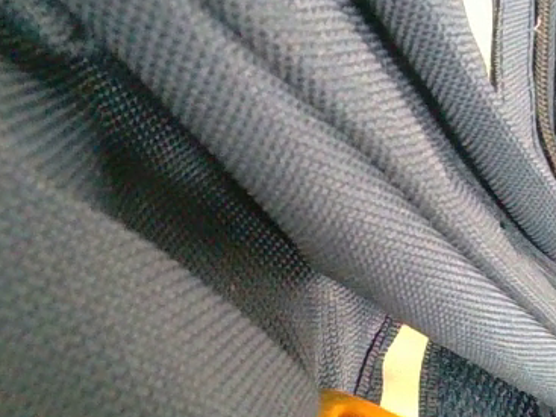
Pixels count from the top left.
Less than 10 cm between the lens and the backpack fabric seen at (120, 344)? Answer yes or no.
yes

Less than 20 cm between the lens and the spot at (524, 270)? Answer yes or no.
yes

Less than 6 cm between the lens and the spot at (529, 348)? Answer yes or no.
no

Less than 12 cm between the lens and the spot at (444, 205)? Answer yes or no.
yes

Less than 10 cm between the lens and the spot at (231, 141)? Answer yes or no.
yes

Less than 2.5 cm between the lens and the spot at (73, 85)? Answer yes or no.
no

